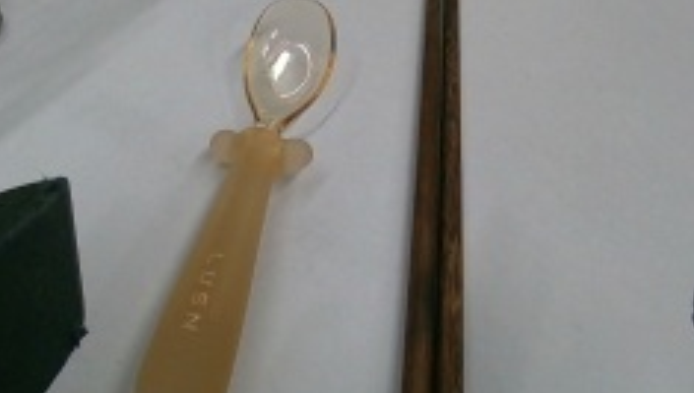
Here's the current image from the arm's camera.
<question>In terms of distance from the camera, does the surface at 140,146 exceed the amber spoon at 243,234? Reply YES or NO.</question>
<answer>YES</answer>
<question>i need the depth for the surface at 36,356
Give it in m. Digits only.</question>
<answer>0.078</answer>
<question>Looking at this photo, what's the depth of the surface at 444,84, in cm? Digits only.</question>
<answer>20.5</answer>
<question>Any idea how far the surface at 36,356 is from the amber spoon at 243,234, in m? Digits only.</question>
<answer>0.075</answer>
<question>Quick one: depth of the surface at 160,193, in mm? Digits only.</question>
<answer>168</answer>
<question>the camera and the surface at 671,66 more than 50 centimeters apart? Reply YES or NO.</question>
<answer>NO</answer>
